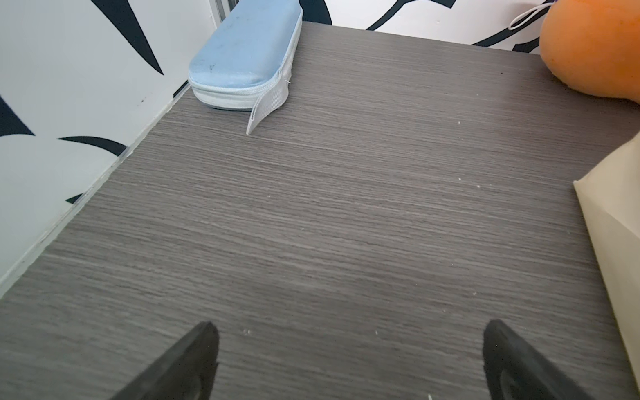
More than 100 mm between the camera and the surface at (459, 271)? Reply YES or NO.
YES
How far is the orange plush toy at (616, 28) from me, looking through this camera?
Roughly 202 mm from the viewpoint.
What depth would a depth sensor at the camera report for the light blue case at (246, 48)?
That's 256 mm.
Say how far the orange plush toy at (616, 28) is from the light blue case at (246, 48).
Around 325 mm.
At what distance from the camera does the surface at (516, 360) appear?
About 75 mm from the camera.
How far is the surface at (316, 216) away from the surface at (459, 271)?
About 99 mm apart.
Distance of the surface at (208, 66) from the lens?
Looks like 240 mm.
Can you tell if the surface at (77, 62) is closer to the camera than the surface at (351, 12)? Reply YES or NO.
YES
